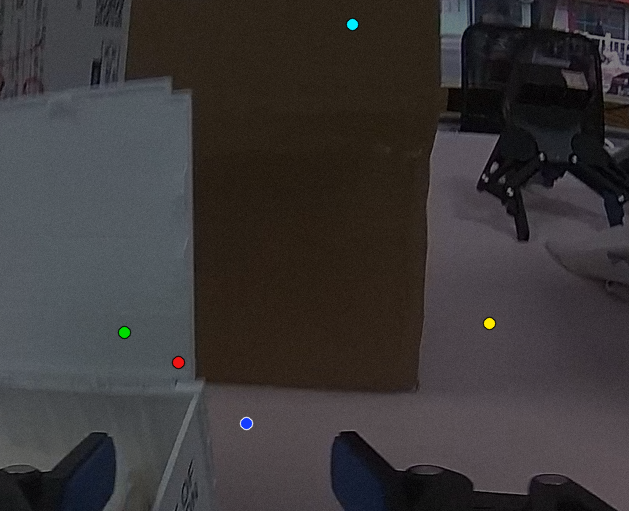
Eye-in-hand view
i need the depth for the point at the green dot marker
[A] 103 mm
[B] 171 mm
[B]
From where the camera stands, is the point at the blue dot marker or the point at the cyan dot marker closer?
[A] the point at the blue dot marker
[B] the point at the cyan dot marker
[B]
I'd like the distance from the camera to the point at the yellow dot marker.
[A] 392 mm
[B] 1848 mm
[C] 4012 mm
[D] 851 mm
[A]
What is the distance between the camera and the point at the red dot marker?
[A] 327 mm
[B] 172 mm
[B]
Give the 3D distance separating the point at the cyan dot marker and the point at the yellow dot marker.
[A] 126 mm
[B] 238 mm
[B]
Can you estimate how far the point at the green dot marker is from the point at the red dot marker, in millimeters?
20 mm
